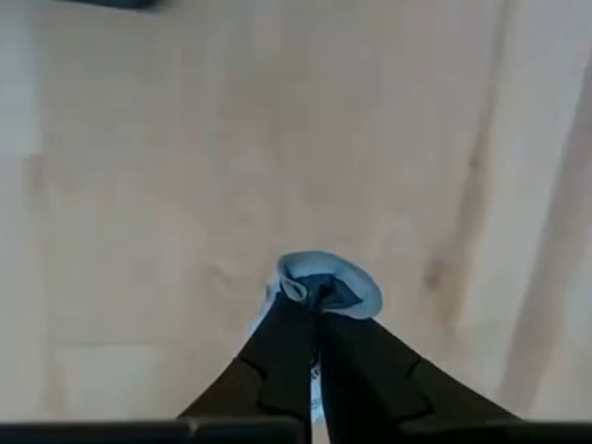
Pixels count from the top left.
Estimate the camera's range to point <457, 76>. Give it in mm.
Roughly 220 mm
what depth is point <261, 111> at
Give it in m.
Roughly 0.208 m
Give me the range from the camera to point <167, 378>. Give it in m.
Roughly 0.249 m
